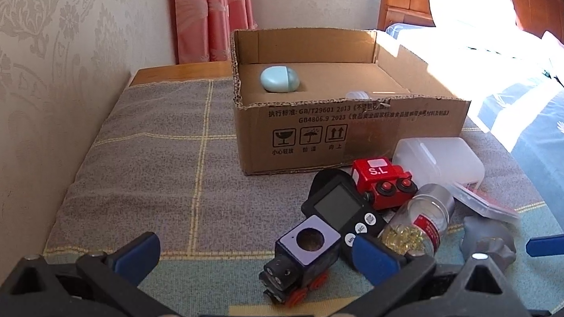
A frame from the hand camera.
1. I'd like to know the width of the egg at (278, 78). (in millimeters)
50 millimeters
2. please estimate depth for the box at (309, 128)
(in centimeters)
25.5 centimeters
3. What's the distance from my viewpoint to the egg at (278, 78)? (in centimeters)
36.7 centimeters
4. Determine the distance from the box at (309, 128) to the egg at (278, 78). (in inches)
5.5 inches
